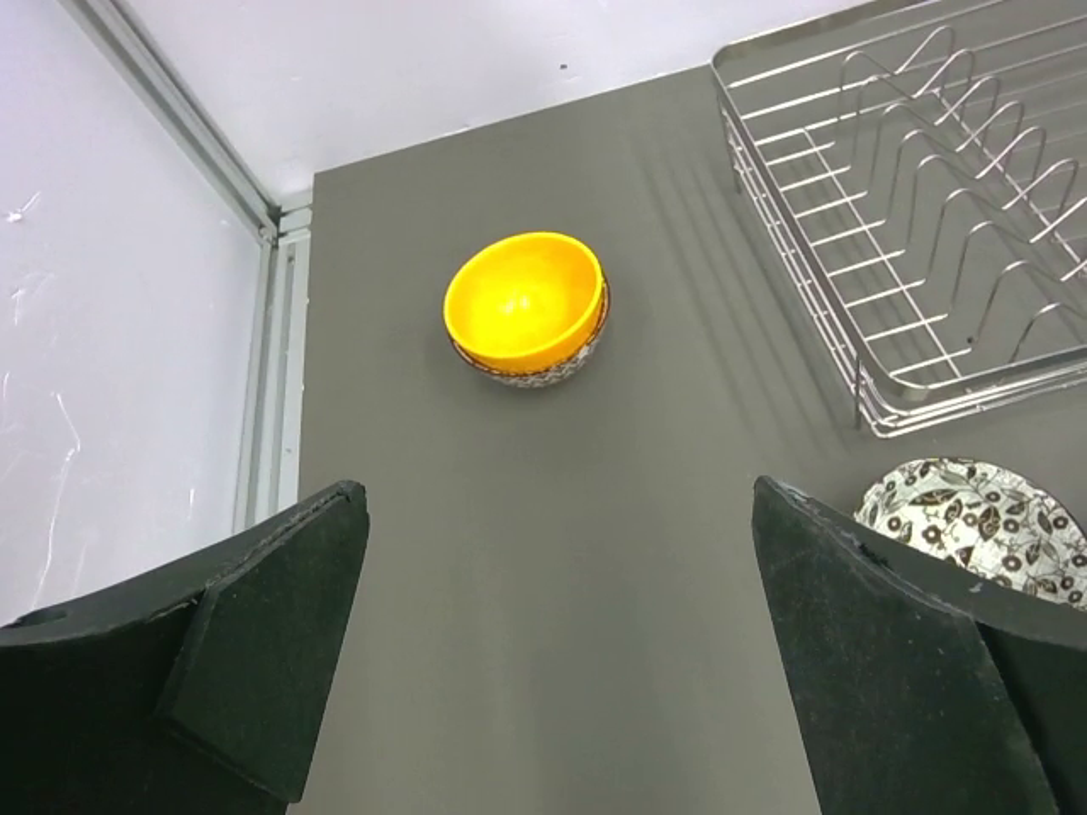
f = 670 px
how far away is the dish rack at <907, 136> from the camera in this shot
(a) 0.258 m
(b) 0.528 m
b
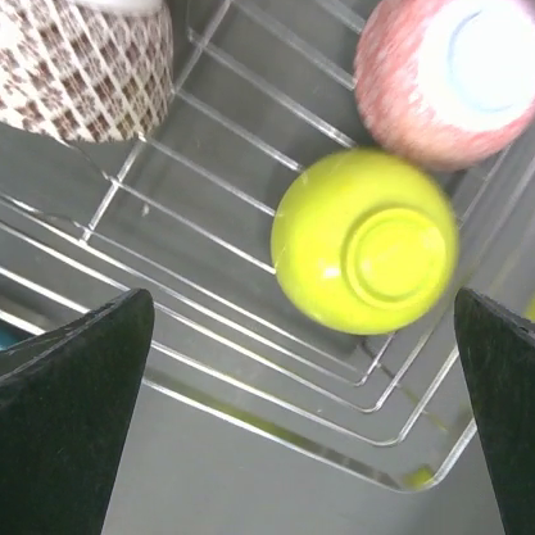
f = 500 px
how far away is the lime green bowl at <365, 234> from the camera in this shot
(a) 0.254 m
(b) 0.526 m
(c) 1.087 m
a
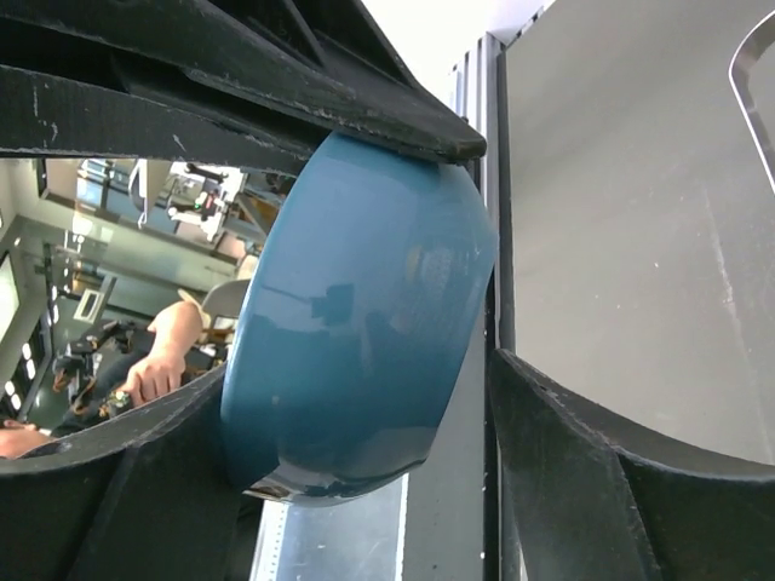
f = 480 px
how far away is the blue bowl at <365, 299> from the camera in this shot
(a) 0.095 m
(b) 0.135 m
a
